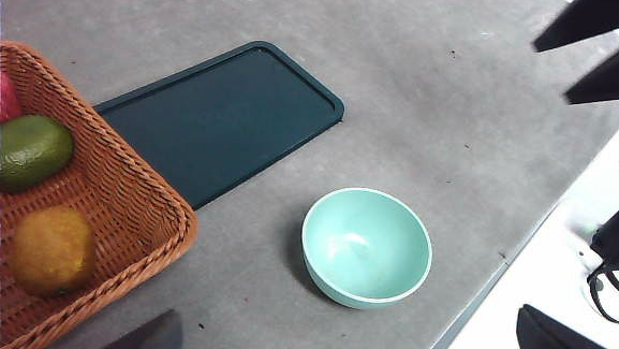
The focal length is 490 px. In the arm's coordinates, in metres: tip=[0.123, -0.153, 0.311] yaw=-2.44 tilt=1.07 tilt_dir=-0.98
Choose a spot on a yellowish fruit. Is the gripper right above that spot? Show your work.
Yellowish fruit: at (50, 249)
Spot straight below the gripper: below the image
Gap right in the image ≈ -0.183 m
Gap up in the image ≈ 0.151 m
Image right, in the arm's axes = (cos(yaw), sin(yaw)) = (cos(-2.44), sin(-2.44)) = (-0.764, -0.645)
Image up, in the arm's axes = (-sin(yaw), cos(yaw)) = (0.645, -0.764)
Move = gap right × image right + gap up × image up = -0.183 × (-0.764, -0.645) + 0.151 × (0.645, -0.764) = (0.237, 0.003) m
Goal = tip + move = (0.123, -0.153) + (0.237, 0.003) = (0.360, -0.150) m
Length of the move = √(0.237² + 0.003²) = 0.237 m
Lined up (within 0.02 m)? 0.237 ≥ 0.02, so no
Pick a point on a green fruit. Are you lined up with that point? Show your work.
Green fruit: at (32, 151)
Spot straight below the gripper: below the image
Gap right in the image ≈ -0.228 m
Gap up in the image ≈ 0.240 m
Image right, in the arm's axes = (cos(yaw), sin(yaw)) = (cos(-2.44), sin(-2.44)) = (-0.764, -0.645)
Image up, in the arm's axes = (-sin(yaw), cos(yaw)) = (0.645, -0.764)
Move = gap right × image right + gap up × image up = -0.228 × (-0.764, -0.645) + 0.240 × (0.645, -0.764) = (0.329, -0.036) m
Goal = tip + move = (0.123, -0.153) + (0.329, -0.036) = (0.452, -0.189) m
Length of the move = √(0.329² + (-0.036)²) = 0.331 m
Lined up (within 0.02 m)? 0.331 ≥ 0.02, so no
